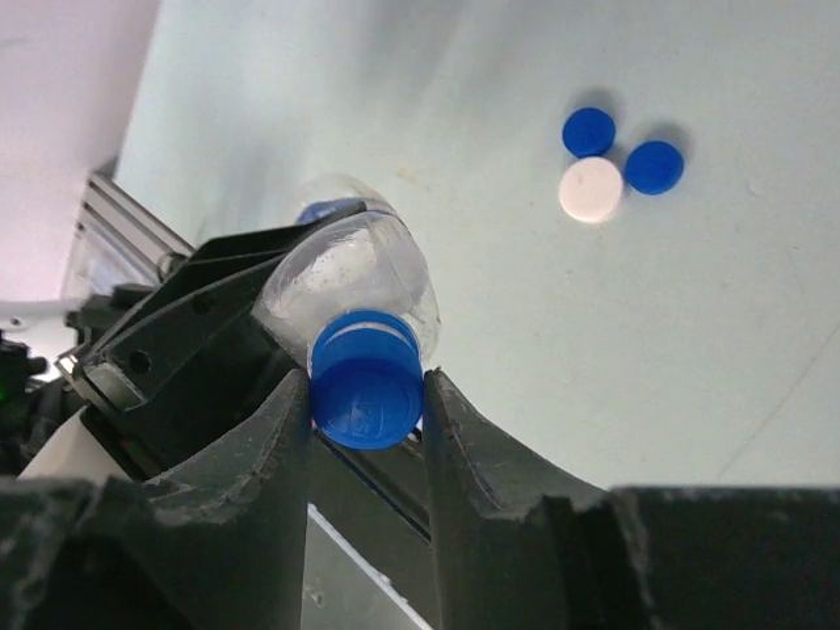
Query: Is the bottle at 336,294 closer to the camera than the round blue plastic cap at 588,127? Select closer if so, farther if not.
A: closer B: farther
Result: A
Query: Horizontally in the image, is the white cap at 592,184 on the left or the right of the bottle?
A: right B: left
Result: A
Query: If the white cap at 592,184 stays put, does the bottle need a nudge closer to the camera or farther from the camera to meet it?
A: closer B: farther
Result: B
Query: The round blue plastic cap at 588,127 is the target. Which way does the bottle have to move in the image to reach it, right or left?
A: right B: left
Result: A
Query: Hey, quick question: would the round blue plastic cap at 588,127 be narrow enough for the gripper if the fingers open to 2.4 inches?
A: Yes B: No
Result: A
